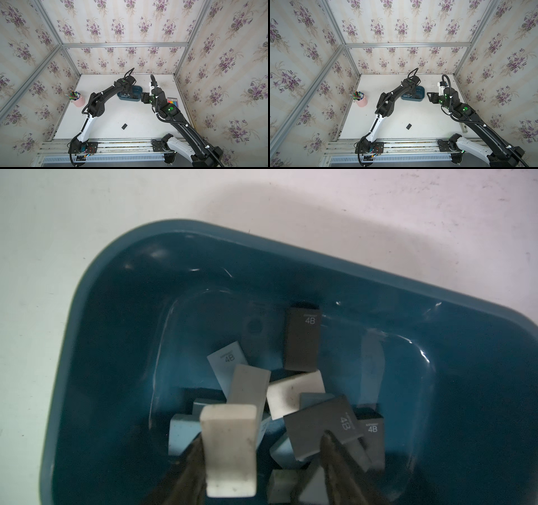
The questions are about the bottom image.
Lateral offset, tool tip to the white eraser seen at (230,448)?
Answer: From here, 0.6in left.
